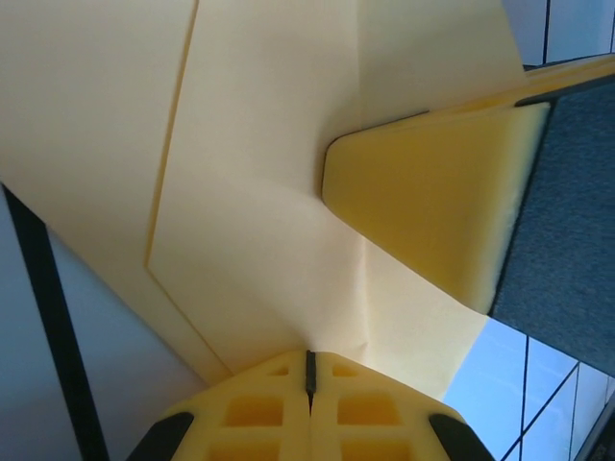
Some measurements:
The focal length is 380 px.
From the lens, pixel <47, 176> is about 60 mm away.
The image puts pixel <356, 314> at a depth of 106 mm.
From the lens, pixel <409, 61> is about 103 mm away.
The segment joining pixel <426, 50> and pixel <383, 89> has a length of 21 mm.
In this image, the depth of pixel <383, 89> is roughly 99 mm.
